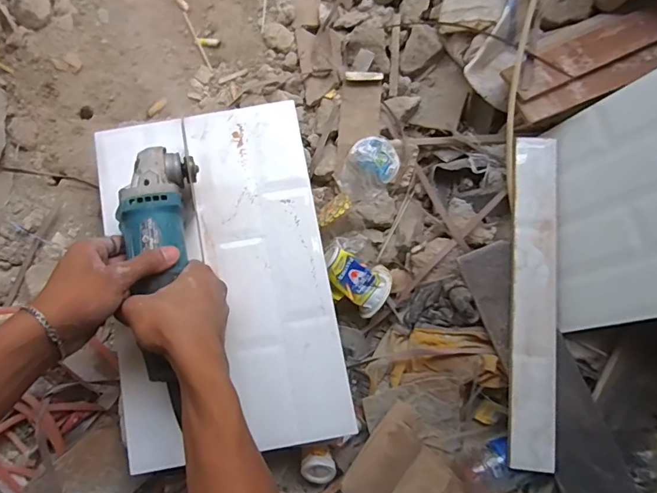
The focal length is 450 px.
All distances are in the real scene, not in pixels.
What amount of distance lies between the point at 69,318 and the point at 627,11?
738 mm

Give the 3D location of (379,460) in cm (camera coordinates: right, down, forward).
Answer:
(5.7, 25.1, 53.3)

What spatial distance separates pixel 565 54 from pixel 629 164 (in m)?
0.16

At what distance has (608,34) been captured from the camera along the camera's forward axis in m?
0.60

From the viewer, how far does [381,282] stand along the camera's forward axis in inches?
23.10

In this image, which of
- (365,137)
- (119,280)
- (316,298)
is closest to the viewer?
(119,280)

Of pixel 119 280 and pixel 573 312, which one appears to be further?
pixel 573 312

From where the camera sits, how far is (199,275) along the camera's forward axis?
1.404 feet

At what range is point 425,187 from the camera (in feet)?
2.15

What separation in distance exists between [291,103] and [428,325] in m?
0.33

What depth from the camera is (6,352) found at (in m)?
0.34

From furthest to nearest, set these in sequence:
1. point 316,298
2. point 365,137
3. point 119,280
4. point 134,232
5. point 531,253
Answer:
1. point 365,137
2. point 531,253
3. point 316,298
4. point 134,232
5. point 119,280

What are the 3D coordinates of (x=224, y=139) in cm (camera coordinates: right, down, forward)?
(-13.0, -13.1, 54.3)

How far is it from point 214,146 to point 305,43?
25.7cm

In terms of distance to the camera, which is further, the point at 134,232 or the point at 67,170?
the point at 67,170

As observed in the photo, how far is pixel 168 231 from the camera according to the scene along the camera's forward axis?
449 millimetres

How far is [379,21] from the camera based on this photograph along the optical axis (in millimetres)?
666

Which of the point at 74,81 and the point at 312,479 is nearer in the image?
the point at 312,479

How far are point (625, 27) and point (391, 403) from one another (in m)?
0.54

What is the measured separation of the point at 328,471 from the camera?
531 millimetres

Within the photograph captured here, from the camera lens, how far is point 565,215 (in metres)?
0.57

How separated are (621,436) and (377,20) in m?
0.63

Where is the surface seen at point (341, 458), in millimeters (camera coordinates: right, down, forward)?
(14, 270, 573)
